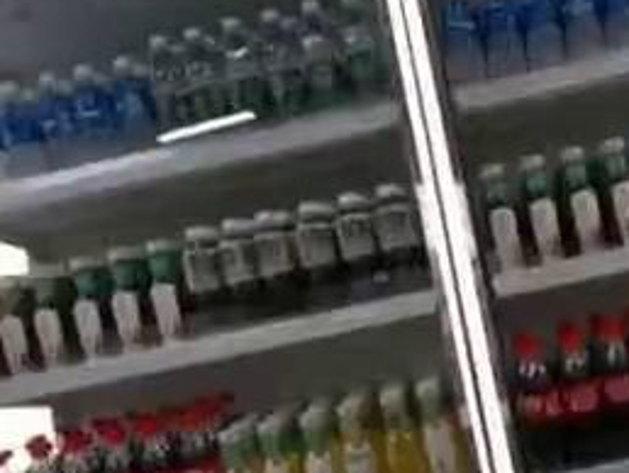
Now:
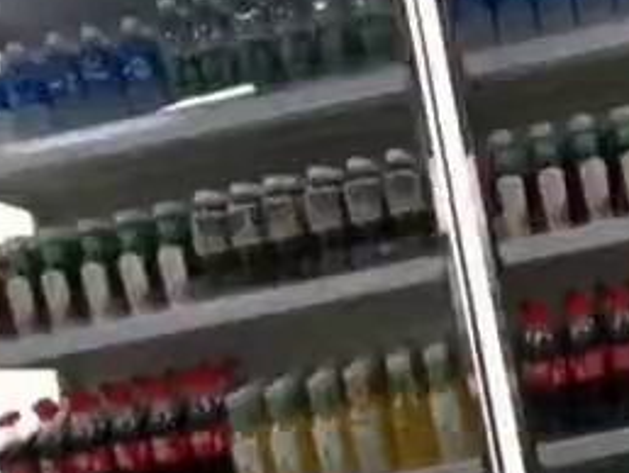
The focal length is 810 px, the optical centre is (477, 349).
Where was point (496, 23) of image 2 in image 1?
[486, 57]
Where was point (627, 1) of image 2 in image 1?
[616, 34]
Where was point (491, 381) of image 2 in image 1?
[485, 415]
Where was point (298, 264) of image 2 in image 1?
[293, 299]
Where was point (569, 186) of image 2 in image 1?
[561, 218]
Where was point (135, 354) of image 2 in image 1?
[127, 392]
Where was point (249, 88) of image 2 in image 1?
[241, 126]
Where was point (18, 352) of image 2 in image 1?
[10, 390]
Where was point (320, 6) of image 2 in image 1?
[311, 43]
